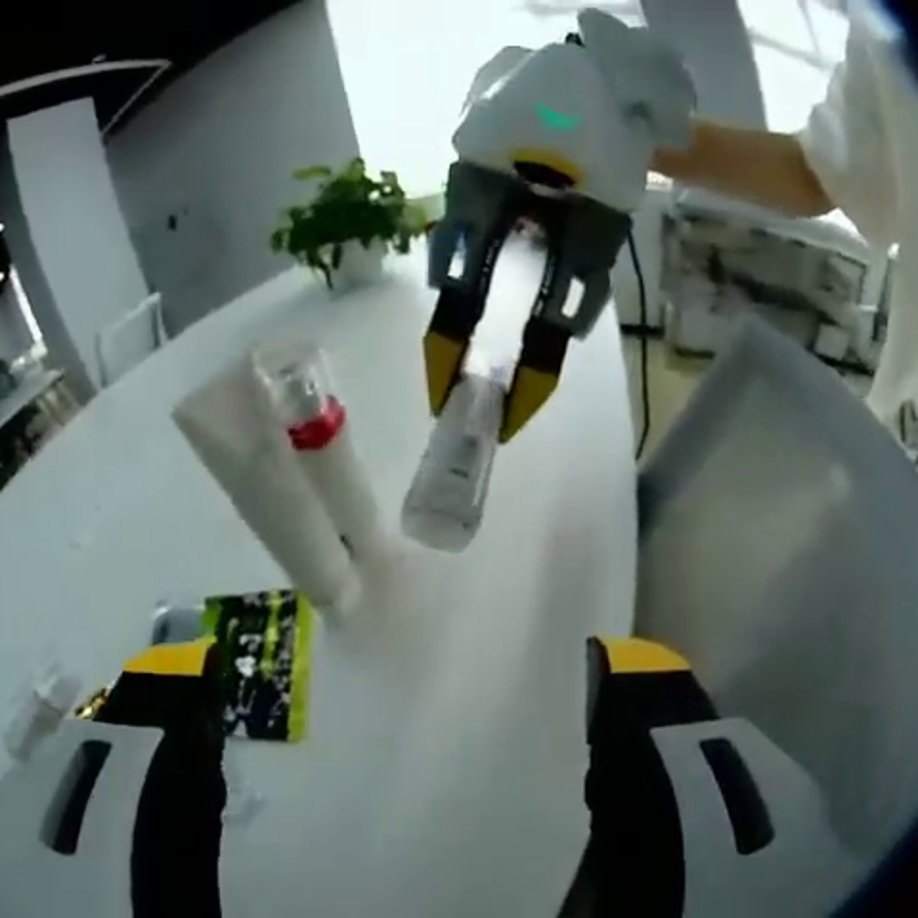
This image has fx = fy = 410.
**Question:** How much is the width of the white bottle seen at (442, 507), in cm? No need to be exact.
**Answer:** About 3 cm

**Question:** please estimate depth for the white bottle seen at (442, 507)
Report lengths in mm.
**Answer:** About 145 mm

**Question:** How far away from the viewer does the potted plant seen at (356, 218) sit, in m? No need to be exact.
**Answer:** About 0.83 m

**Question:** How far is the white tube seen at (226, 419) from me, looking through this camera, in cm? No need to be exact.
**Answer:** About 17 cm

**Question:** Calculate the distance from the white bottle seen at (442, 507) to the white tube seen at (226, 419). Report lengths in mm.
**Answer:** About 101 mm

